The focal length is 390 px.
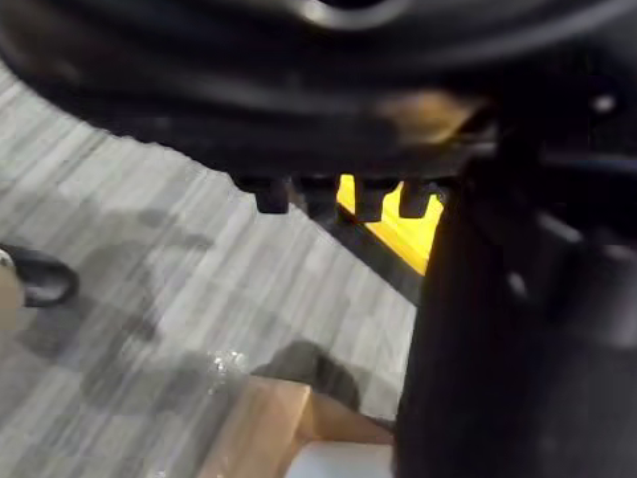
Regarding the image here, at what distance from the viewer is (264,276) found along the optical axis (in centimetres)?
74.1

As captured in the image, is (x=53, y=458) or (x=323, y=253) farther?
(x=323, y=253)

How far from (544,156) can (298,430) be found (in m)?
0.505

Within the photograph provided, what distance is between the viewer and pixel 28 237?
568mm

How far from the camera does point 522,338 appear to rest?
0.041 m

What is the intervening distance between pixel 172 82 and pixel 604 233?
0.167ft

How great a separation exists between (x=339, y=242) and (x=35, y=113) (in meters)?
0.553

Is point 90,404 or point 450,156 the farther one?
point 90,404

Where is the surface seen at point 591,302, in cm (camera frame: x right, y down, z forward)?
(2.7, 0.6, 3.7)

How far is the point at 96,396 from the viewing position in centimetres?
57.1

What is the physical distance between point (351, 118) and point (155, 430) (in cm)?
67.4

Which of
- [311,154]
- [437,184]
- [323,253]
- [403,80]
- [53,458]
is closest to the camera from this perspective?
[403,80]

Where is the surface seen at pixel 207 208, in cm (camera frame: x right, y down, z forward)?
(-19.1, -5.3, 70.2)

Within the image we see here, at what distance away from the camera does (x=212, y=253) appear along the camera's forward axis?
694mm

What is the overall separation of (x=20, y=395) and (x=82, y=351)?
0.081 m

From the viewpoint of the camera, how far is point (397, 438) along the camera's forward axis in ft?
0.195

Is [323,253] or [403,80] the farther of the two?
[323,253]

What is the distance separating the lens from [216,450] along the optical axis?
0.581 meters

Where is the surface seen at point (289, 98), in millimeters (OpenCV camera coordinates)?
(-3, -17, 49)

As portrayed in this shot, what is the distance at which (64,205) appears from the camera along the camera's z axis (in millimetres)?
595

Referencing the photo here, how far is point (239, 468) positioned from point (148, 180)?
17.66 inches

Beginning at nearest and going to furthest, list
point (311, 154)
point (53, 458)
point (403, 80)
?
1. point (403, 80)
2. point (311, 154)
3. point (53, 458)

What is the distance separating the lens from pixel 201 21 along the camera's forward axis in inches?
1.74
